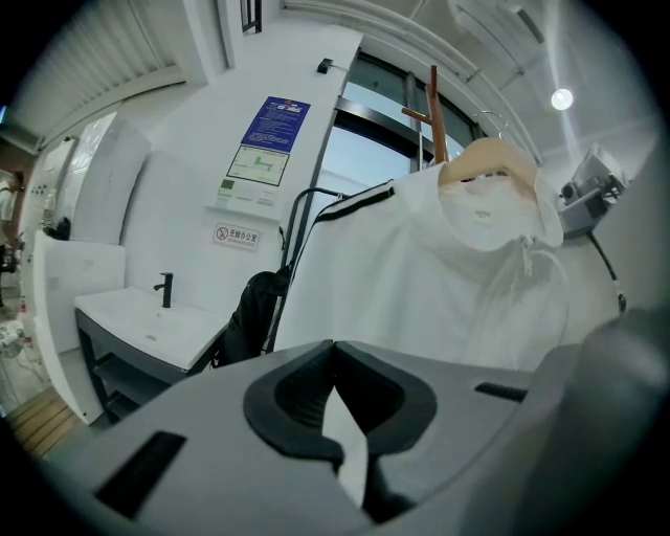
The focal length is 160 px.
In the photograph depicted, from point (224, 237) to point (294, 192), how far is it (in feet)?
1.438

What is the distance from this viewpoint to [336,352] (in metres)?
0.097

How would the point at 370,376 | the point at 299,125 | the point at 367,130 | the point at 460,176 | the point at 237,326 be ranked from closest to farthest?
1. the point at 370,376
2. the point at 460,176
3. the point at 237,326
4. the point at 299,125
5. the point at 367,130

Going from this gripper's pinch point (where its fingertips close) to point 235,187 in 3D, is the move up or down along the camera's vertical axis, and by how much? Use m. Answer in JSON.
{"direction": "up", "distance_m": 0.450}

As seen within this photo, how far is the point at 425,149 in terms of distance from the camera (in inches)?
52.57

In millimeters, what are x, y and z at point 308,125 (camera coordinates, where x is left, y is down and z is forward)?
(153, -870, 795)

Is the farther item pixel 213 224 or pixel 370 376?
pixel 213 224

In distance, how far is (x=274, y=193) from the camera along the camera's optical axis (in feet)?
2.460

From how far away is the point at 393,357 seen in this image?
0.255 feet

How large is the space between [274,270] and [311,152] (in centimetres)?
70.3

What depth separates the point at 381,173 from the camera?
4.412 ft

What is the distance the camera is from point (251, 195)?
2.368 ft

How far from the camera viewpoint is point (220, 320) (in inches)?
26.03

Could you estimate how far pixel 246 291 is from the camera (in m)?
0.604

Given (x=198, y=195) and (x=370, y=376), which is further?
(x=198, y=195)

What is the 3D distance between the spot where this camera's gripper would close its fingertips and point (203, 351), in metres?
0.622

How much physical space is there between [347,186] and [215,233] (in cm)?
102.8

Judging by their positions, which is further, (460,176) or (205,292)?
(205,292)

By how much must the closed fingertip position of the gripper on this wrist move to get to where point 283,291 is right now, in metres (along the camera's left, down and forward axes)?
(0.225, 0.066, 0.560)

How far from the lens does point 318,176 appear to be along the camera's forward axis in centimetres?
110.7

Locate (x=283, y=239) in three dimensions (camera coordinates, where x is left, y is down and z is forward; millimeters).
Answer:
(245, -124, 757)

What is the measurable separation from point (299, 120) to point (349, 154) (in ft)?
2.006

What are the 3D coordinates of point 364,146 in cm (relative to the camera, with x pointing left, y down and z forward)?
(-30.9, -114.9, 131.5)

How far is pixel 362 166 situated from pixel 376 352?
1550mm

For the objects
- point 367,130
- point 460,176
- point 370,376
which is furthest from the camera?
point 367,130

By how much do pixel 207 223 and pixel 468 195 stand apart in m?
1.002

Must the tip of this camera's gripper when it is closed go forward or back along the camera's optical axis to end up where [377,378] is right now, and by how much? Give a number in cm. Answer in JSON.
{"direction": "back", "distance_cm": 4.4}
